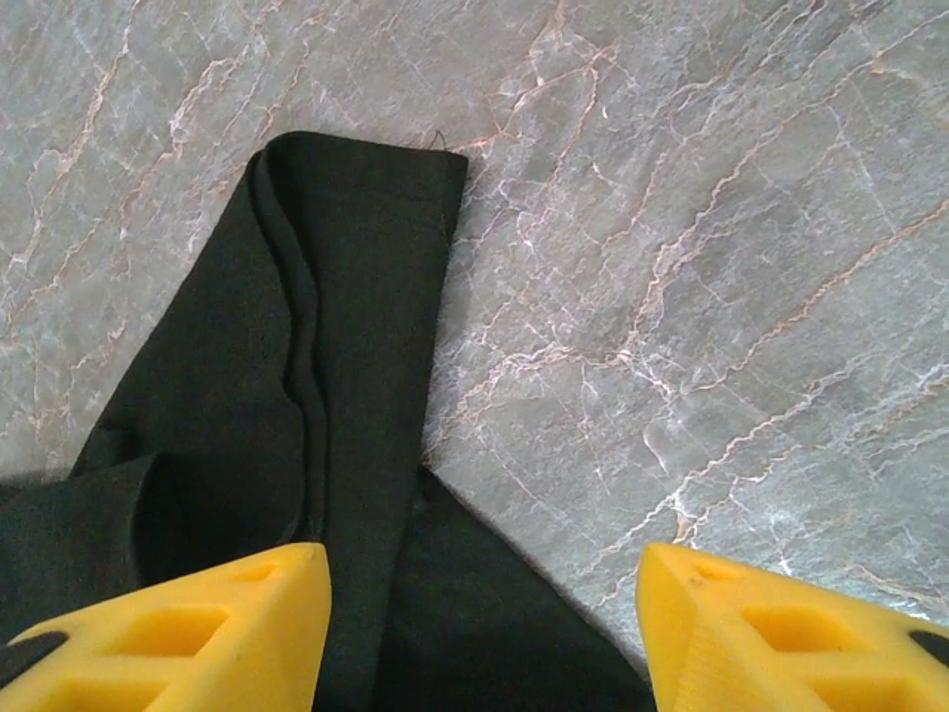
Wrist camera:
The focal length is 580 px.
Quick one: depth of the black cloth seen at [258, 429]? roughly 21.7 centimetres
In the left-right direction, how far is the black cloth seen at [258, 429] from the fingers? 8.4 centimetres left
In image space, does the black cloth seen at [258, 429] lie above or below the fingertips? above
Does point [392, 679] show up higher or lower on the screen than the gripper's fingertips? lower
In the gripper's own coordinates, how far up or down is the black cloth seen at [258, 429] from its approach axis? 4.9 centimetres down
